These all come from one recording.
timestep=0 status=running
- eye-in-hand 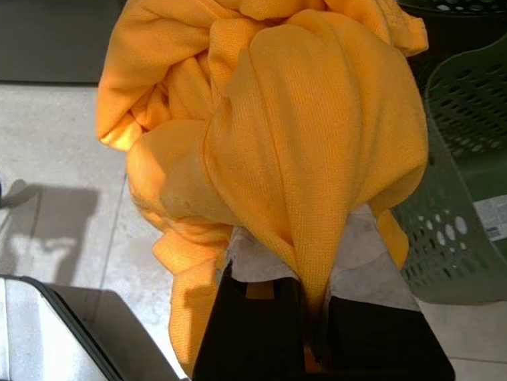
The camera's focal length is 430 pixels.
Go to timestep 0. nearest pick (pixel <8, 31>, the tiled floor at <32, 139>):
Pixel <8, 31>.
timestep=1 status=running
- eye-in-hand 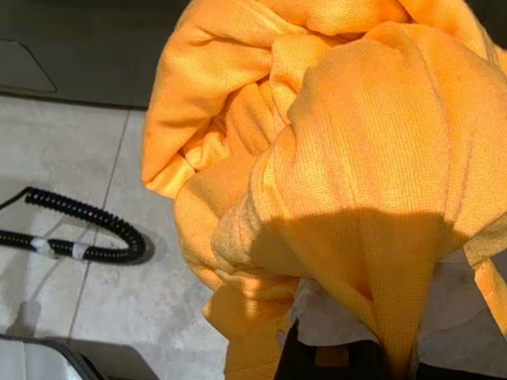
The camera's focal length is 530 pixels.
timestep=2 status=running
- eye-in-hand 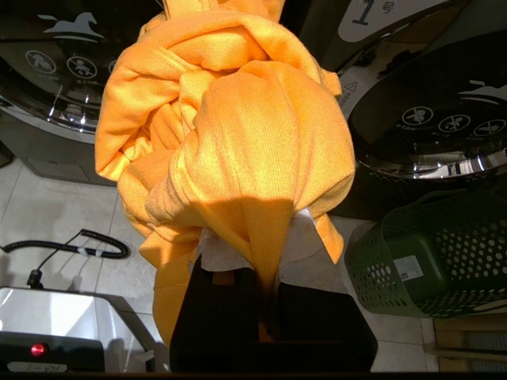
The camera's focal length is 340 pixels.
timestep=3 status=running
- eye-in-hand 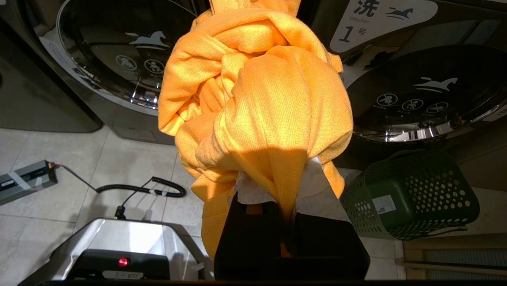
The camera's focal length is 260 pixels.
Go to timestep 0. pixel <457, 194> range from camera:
417 millimetres.
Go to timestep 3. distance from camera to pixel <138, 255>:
778 millimetres.
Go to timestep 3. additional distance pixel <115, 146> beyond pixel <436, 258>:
210 millimetres.
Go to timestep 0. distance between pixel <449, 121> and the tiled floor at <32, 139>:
666 millimetres.
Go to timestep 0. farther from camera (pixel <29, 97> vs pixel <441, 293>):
Pixel <29, 97>.
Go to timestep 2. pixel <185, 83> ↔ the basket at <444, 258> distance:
1199 millimetres.
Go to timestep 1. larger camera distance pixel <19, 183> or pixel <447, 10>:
Pixel <19, 183>.
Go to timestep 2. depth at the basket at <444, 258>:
1153 millimetres.
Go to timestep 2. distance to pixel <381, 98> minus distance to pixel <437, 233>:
-525 millimetres.
